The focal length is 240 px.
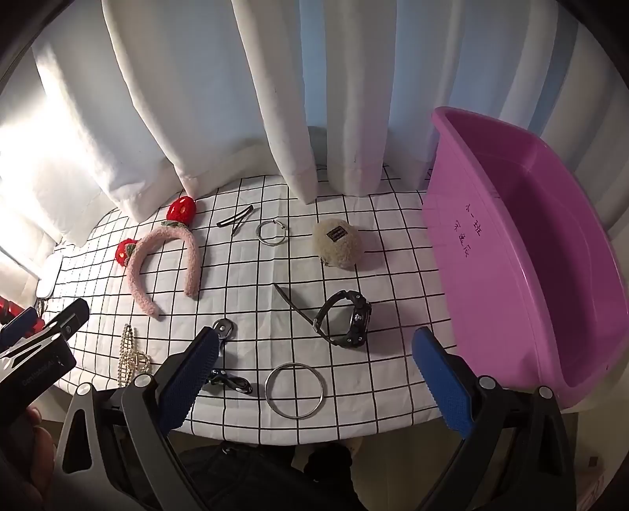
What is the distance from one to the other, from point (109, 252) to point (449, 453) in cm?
136.3

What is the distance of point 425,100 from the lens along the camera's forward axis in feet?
0.811

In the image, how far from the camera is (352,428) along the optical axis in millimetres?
232

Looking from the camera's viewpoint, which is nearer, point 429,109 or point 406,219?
point 429,109

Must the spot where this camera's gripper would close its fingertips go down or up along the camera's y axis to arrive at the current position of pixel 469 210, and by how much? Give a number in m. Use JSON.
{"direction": "up", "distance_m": 0.096}

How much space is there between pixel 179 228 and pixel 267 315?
0.208 m

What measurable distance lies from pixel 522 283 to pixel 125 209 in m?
0.602

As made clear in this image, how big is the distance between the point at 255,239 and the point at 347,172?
172 millimetres

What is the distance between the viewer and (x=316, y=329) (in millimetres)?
281

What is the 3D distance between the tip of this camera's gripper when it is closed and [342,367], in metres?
0.168

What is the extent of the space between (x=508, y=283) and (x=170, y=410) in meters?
0.227

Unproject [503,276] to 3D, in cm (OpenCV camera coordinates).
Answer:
(15.7, 0.7, 15.9)

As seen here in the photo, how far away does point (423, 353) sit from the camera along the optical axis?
0.097 m

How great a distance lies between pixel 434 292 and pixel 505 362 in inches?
6.50

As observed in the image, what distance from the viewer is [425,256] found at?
336mm

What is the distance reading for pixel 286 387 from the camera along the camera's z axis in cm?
26.2

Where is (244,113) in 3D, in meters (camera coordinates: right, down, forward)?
(-0.113, -0.244, 0.314)

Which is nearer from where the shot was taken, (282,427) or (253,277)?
(282,427)

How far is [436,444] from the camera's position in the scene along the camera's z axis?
72.5 cm

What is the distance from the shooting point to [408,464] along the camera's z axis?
697mm

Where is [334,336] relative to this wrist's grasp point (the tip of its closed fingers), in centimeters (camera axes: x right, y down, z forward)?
(2.2, 4.8, 16.1)

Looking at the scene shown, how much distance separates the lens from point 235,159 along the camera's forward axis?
38.1 cm

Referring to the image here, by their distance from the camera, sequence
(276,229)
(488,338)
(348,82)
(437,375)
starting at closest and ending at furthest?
1. (437,375)
2. (488,338)
3. (348,82)
4. (276,229)

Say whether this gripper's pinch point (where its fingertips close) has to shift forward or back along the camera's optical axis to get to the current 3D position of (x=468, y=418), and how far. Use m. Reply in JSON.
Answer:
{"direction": "back", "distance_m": 0.075}

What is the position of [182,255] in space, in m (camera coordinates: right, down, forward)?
(-0.219, -0.020, 0.356)

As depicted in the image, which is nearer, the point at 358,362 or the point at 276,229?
the point at 358,362

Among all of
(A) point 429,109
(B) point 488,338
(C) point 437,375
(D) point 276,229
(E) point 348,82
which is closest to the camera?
(C) point 437,375
